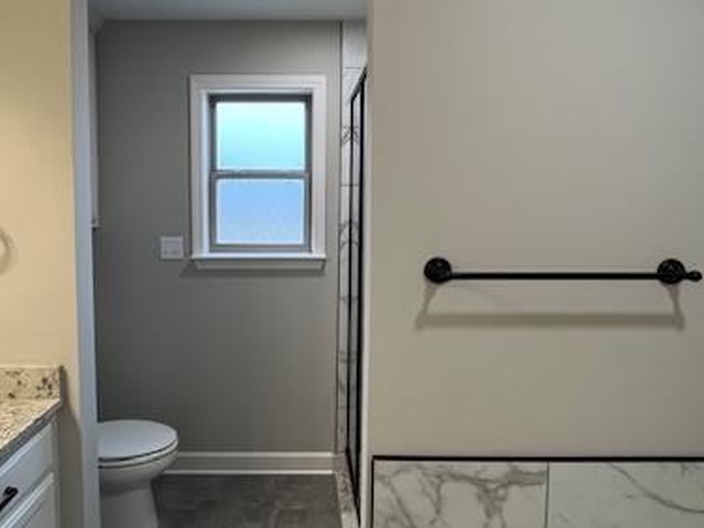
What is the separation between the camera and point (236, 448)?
9.77ft

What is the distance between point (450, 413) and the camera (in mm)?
1479

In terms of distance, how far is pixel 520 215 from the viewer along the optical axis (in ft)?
4.69

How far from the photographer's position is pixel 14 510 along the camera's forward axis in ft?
4.81

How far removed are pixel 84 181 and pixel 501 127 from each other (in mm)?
1303

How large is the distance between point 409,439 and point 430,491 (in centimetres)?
14

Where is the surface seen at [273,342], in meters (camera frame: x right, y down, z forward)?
(-0.43, 0.41, 2.91)

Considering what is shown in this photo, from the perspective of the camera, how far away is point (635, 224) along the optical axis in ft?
4.81

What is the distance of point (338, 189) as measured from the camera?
9.33 ft

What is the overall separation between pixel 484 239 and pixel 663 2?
734 mm

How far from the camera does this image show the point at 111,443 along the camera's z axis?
2.29 m

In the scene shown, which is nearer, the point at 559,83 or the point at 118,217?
the point at 559,83

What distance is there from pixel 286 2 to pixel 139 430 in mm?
2080

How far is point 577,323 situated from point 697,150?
53 cm

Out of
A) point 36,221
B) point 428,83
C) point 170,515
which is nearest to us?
point 428,83

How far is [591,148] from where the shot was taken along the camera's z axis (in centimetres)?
143

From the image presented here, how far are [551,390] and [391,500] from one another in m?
0.51

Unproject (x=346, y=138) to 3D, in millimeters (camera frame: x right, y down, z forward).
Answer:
(-38, -649, 2782)

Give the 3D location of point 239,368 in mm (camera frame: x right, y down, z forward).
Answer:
(-611, 555, 2913)

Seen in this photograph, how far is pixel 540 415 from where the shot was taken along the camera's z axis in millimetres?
1506

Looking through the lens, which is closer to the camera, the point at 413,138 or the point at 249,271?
the point at 413,138

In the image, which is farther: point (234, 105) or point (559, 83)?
point (234, 105)

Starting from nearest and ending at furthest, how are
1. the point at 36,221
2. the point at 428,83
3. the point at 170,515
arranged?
the point at 428,83, the point at 36,221, the point at 170,515
